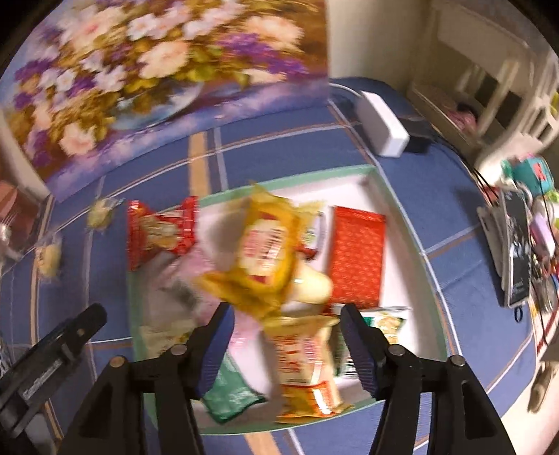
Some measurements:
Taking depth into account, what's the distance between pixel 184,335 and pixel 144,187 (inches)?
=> 9.0
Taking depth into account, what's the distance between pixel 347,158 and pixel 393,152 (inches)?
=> 2.7
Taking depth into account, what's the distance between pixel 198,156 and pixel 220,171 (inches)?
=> 2.1
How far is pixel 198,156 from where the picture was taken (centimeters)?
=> 30.2
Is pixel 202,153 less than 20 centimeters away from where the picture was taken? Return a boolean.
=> False
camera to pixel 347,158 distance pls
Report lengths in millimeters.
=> 281
